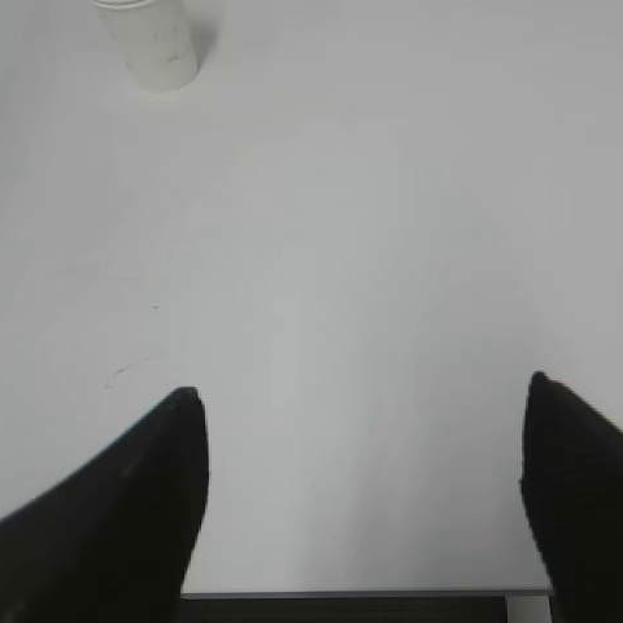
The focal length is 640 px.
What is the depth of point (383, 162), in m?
0.46
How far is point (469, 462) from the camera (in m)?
0.33
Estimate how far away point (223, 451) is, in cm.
34.4
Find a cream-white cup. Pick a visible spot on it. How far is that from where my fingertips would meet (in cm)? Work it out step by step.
Where the fingertips would meet: pixel (364, 421), depth ≈ 12.1 cm
Cream-white cup: pixel (149, 29), depth ≈ 46.9 cm
Forward = object depth - fingertip depth = 46.9 - 12.1 = 34.8 cm
Right of the fingertips ≈ -16.0 cm
Down from the fingertips ≈ -21.5 cm
Straight-line distance = √(forward² + right² + down²) = √(34.8² + (-16.0)² + (-21.5)²) = 43.9 cm
